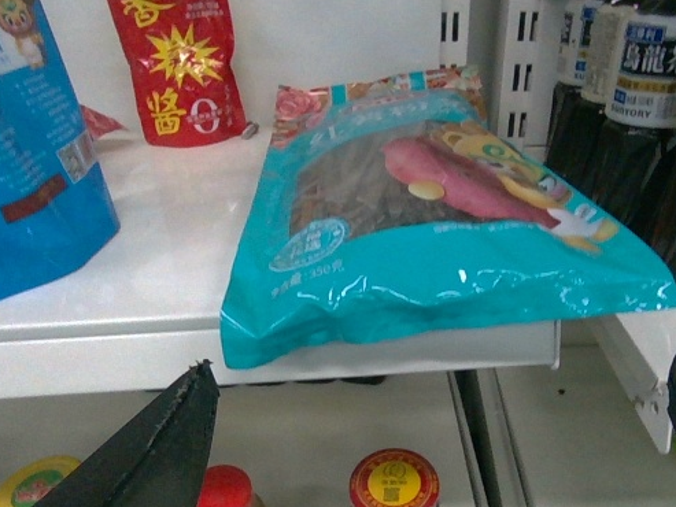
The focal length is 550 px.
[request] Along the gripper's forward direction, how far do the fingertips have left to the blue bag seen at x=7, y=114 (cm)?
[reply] About 20.5 cm.
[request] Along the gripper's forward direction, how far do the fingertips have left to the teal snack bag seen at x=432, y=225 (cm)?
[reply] About 16.3 cm.
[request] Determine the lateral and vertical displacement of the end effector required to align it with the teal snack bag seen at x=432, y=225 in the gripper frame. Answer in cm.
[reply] Right: 1.3 cm, then down: 4.9 cm.
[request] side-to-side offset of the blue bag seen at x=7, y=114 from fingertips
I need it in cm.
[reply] Left: 20.1 cm.
